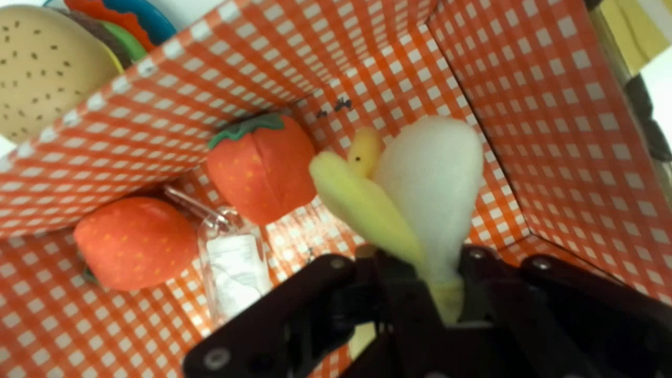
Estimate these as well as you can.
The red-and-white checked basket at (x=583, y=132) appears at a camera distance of 0.136 m.
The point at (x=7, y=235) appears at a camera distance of 0.181 m.
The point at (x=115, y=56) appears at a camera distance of 0.170 m.
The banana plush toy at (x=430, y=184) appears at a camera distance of 0.137 m.
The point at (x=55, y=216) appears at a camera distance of 0.190 m.
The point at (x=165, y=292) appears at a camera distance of 0.242 m.
